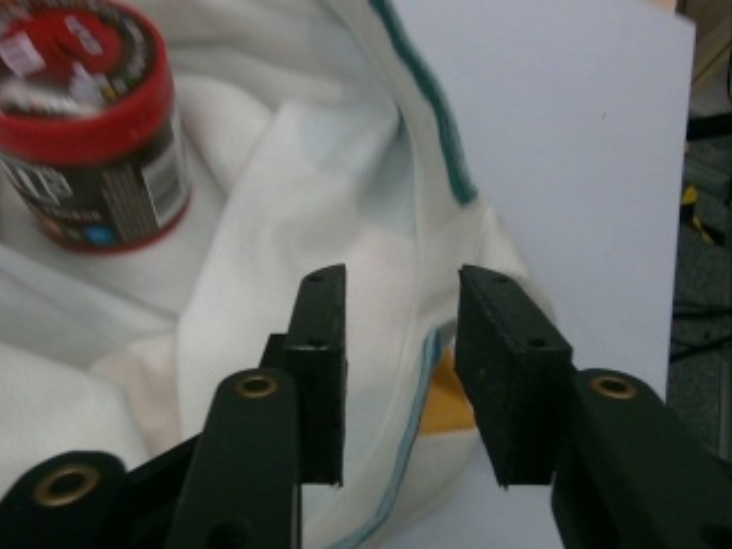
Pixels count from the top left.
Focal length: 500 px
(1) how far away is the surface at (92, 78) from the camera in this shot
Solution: 14.8 cm
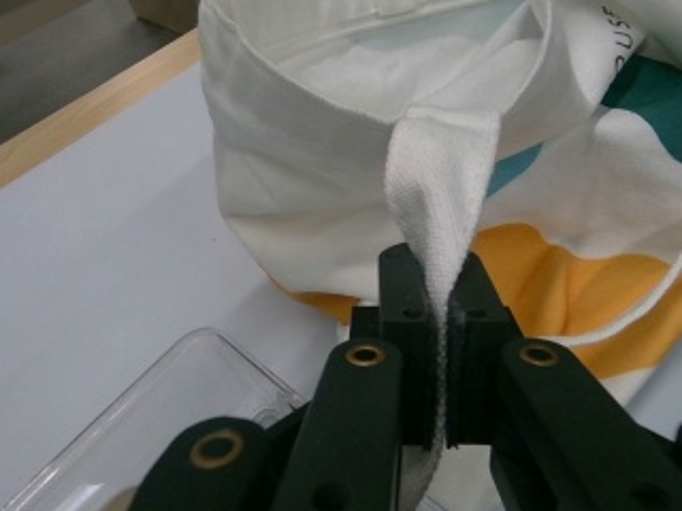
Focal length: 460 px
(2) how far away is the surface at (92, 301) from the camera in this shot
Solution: 27.7 cm
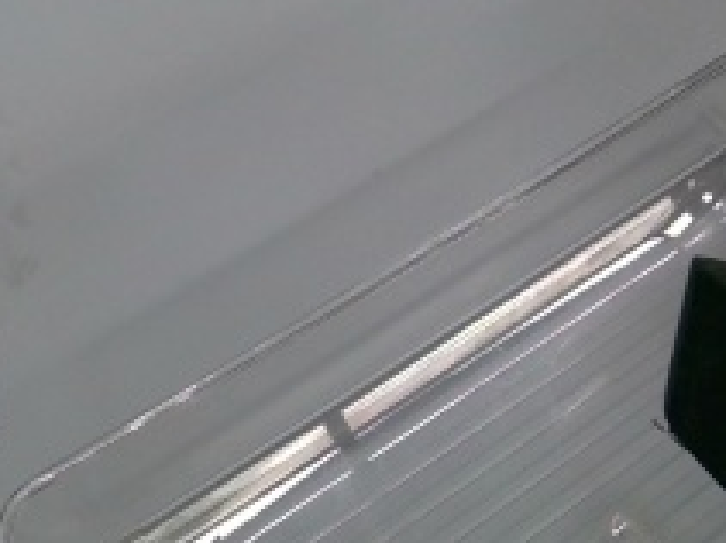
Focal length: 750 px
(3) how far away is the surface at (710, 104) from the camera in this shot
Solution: 28.3 cm
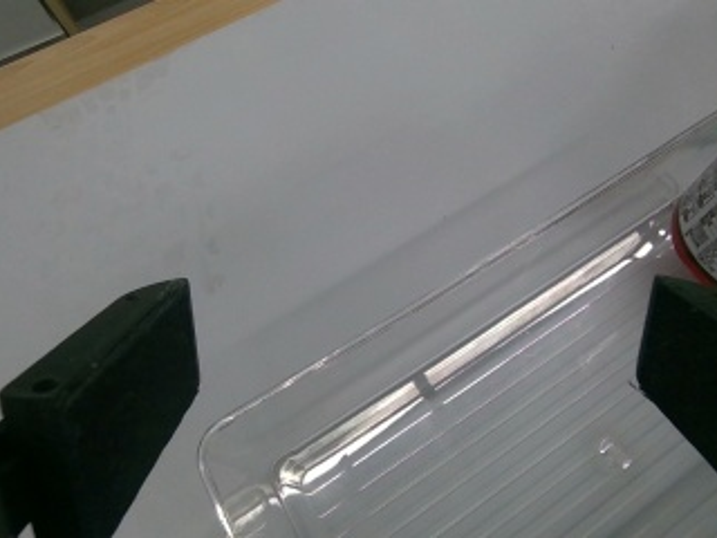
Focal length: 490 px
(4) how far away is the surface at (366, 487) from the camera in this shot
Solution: 20.2 cm
